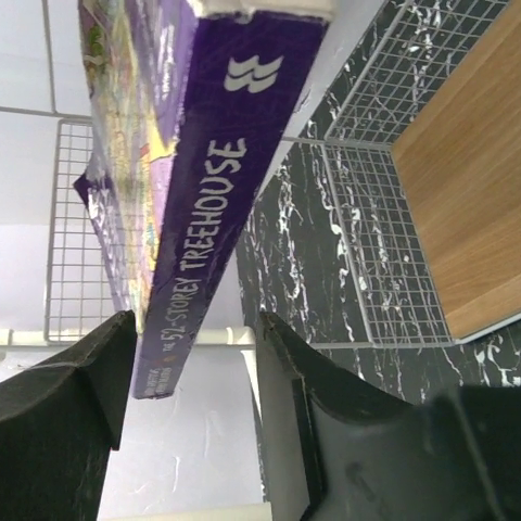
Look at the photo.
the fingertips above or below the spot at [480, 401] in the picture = above
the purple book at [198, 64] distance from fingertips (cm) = 9.3
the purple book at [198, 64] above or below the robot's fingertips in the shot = above
